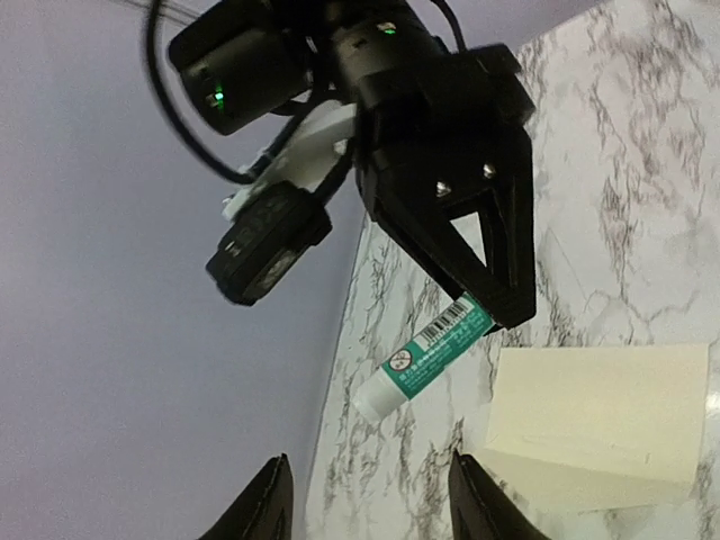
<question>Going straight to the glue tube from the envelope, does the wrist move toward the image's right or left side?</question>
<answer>left</answer>
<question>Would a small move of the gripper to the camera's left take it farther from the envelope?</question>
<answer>yes</answer>
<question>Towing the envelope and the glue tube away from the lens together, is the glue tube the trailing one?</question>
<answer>yes</answer>
